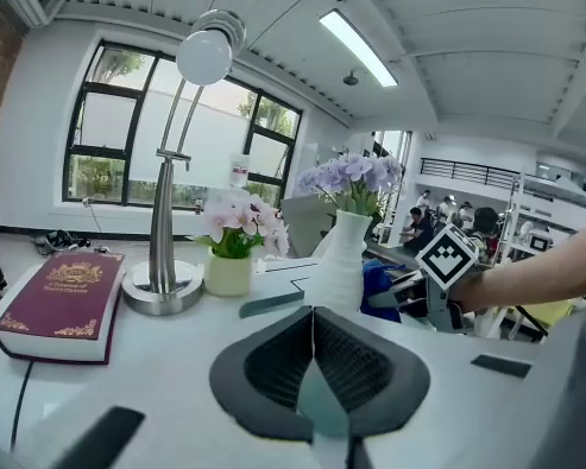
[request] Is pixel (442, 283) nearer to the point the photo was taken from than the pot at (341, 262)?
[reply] yes
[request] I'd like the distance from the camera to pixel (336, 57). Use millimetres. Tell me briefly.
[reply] Along the camera's viewing axis, pixel (336, 57) is 1667 millimetres out.
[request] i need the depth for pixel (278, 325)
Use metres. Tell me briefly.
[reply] From the viewpoint of this photo, pixel (278, 325) is 0.086 metres away.
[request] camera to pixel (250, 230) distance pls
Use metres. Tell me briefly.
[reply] From the viewpoint of this photo, pixel (250, 230) is 0.307 metres away.
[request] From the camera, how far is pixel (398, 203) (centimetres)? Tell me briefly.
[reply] The estimated depth of pixel (398, 203) from the camera is 315.3 centimetres.
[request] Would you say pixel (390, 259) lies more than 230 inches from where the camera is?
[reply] no
